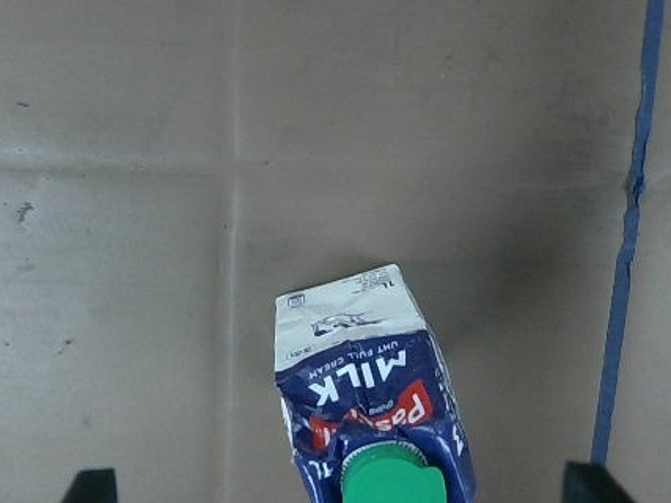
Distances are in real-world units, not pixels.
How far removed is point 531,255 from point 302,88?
16.8 cm

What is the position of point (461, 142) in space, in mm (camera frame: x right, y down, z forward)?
(72, -63, 421)

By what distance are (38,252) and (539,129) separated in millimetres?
300

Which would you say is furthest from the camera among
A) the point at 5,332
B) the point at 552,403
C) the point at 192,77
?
the point at 552,403

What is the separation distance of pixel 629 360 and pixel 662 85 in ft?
0.545

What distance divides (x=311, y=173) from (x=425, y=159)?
6.6cm

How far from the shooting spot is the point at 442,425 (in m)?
0.260

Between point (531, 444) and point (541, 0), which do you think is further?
point (531, 444)

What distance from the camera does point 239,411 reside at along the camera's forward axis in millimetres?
451

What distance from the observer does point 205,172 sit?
414 millimetres

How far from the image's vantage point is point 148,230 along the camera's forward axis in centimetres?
41.9

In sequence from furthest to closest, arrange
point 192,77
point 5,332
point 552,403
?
1. point 552,403
2. point 5,332
3. point 192,77

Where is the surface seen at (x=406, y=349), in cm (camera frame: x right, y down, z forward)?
(3.0, 4.2, 31.4)

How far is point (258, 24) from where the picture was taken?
397mm

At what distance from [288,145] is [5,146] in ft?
0.531

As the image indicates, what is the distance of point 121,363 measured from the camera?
17.22 inches

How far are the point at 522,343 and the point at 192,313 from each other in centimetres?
20.1

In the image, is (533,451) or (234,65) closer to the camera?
(234,65)

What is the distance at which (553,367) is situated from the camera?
1.506 ft

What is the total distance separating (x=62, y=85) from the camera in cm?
39.6

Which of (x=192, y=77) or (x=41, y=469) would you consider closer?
(x=192, y=77)

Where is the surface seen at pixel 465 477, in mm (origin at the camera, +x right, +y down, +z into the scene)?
(46, 81, 268)

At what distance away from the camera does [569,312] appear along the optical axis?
0.451 metres
